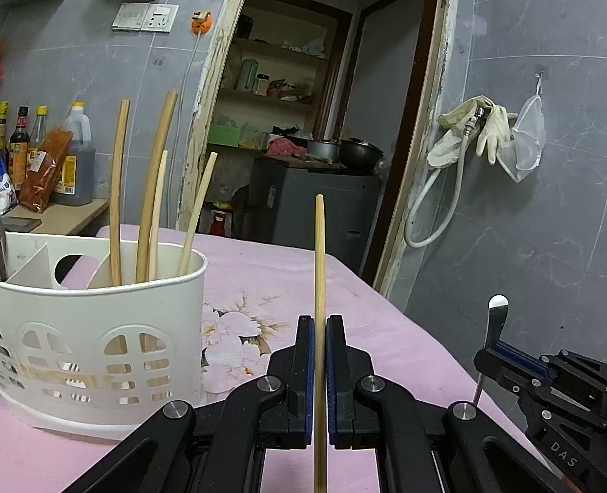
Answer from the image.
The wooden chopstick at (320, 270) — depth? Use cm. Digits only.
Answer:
14.0
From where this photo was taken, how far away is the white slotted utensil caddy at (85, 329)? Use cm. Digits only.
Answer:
11.5
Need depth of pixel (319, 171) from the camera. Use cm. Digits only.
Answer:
124.7
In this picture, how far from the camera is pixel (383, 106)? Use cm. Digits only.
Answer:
141.5
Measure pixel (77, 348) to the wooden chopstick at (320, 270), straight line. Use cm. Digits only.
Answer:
13.3
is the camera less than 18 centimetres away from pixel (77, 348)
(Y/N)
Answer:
Y.
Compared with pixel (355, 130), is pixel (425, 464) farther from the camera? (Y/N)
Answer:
N.
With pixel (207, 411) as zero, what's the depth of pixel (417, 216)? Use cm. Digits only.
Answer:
93.0
